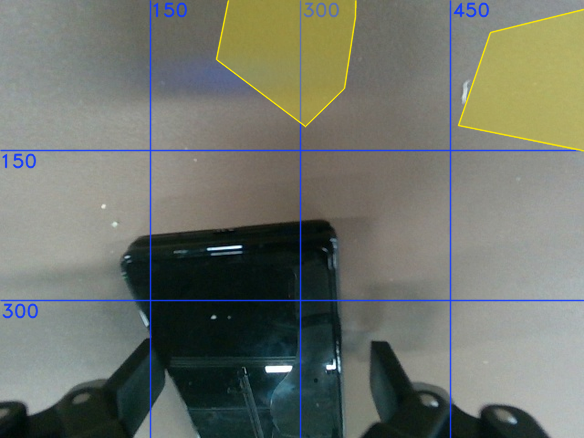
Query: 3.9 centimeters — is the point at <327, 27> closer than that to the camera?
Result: No
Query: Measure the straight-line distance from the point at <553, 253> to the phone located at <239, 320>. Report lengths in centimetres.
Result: Approximately 11.5 centimeters.
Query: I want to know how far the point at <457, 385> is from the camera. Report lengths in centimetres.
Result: 16.8 centimeters or so.
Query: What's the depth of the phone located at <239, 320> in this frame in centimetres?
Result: 12.7 centimeters.
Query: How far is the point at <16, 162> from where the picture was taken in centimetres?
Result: Its depth is about 10.3 centimeters.
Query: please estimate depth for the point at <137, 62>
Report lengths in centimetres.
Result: Maybe 8.9 centimeters.
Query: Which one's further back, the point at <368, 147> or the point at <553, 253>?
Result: The point at <553, 253>, by depth.
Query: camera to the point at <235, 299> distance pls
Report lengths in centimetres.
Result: I'd say 12.2 centimeters.
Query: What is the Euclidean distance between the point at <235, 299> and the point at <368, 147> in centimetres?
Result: roughly 6.7 centimeters
